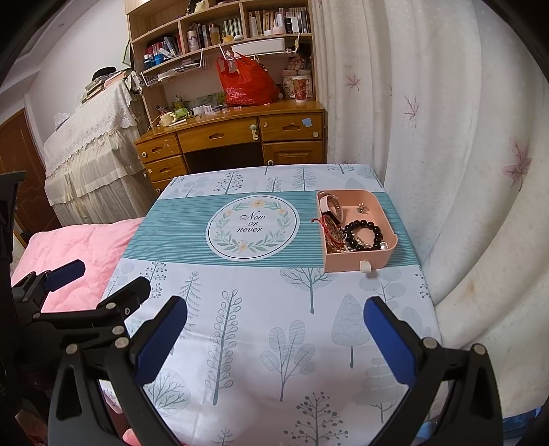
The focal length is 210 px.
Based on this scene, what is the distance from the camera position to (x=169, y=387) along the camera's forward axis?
22.2 centimetres

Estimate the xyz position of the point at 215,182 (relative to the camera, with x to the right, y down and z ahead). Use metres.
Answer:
(-0.178, -0.160, 0.593)

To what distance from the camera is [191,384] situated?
0.747 feet

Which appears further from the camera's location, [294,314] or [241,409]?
[294,314]

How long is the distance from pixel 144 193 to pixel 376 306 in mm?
1607

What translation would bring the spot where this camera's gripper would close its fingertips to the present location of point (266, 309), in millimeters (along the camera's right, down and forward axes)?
(-14, 75, 178)

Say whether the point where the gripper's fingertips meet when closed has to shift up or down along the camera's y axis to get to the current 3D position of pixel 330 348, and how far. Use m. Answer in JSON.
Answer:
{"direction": "down", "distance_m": 0.118}

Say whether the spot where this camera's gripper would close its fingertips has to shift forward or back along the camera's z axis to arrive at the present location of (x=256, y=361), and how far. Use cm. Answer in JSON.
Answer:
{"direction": "forward", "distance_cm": 12.3}

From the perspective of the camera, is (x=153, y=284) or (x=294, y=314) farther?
(x=153, y=284)

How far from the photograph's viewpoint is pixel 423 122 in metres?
0.25

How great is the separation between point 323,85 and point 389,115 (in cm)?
60.8

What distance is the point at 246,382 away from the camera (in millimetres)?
231

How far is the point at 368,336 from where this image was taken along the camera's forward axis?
0.839ft

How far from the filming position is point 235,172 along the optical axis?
0.62m

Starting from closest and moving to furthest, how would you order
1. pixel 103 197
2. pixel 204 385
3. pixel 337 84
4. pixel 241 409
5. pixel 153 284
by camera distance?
pixel 241 409 → pixel 204 385 → pixel 153 284 → pixel 337 84 → pixel 103 197

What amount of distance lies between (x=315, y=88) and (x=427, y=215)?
1.12 m

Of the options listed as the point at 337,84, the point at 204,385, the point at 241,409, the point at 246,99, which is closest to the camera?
the point at 241,409

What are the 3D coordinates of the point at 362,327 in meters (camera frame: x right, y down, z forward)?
(0.126, 0.132, 0.267)

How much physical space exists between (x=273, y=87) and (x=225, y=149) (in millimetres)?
517

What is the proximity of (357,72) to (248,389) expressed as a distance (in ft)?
2.88

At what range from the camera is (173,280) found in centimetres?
36.0

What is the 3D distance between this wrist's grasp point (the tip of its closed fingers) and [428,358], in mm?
95

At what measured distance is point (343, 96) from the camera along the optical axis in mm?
594

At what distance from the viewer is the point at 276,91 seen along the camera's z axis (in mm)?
1075

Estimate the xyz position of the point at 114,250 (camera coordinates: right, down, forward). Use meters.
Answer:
(-0.604, 0.055, 0.618)

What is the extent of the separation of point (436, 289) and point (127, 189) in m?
1.63

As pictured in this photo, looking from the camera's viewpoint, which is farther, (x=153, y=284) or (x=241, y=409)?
(x=153, y=284)
